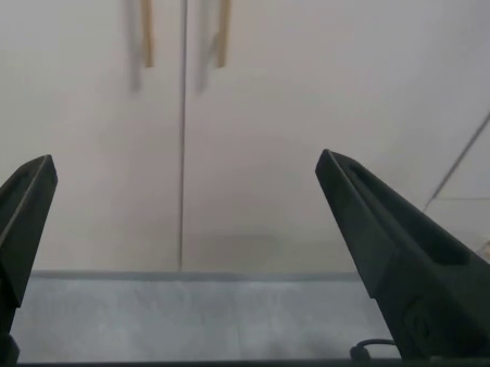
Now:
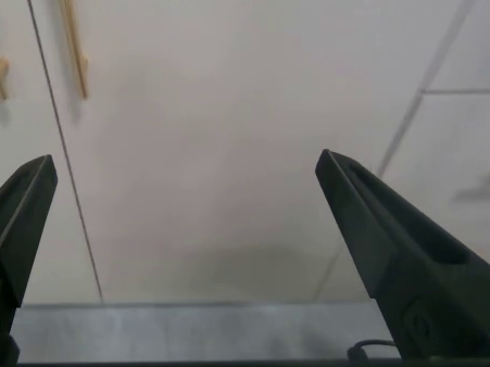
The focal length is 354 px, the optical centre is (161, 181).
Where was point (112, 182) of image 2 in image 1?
[218, 149]
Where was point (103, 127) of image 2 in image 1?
[225, 96]
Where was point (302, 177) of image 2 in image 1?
[388, 146]
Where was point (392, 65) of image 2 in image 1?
[489, 42]
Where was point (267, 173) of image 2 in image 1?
[358, 142]
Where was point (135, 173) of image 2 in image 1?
[241, 140]
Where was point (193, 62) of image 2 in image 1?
[317, 38]
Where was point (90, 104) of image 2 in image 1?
[219, 75]
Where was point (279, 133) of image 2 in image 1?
[376, 104]
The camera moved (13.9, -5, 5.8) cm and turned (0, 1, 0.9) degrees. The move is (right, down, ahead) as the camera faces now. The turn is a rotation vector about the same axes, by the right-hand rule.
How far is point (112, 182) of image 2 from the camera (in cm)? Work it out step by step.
In image 1: (218, 149)
Lens distortion: small
With the camera's turn undone = (218, 149) rotated by (0, -1, -0.9) degrees = (211, 148)
Shift in x = 211 - 112 = 99 px
Pixels from centre = 211 - 161 = 50 px
Depth = (focal length * move right - pixels from centre * move ahead) / shift = (354 * 13.9 - 50 * 5.8) / 99 = (4920.6 - 290) / 99 = 4630.6 / 99 = 46.8 cm
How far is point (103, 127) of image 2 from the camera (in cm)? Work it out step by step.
In image 1: (225, 96)
Lens distortion: small
With the camera's turn undone = (225, 96) rotated by (0, -1, -0.9) degrees = (217, 95)
Shift in x = 217 - 103 = 114 px
Pixels from centre = 217 - 161 = 56 px
Depth = (focal length * move right - pixels from centre * move ahead) / shift = (354 * 13.9 - 56 * 5.8) / 114 = (4920.6 - 324.8) / 114 = 4595.8 / 114 = 40.3 cm
